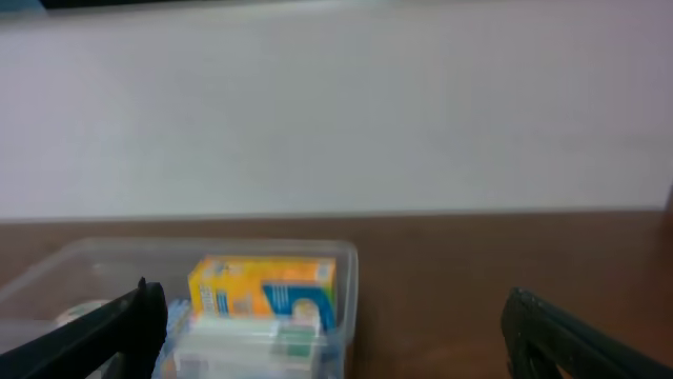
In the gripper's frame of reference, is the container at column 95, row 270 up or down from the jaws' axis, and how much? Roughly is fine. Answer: Down by 0.17 m
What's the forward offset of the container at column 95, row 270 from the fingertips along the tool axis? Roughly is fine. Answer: Roughly 0.23 m
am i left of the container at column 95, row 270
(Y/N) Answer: N
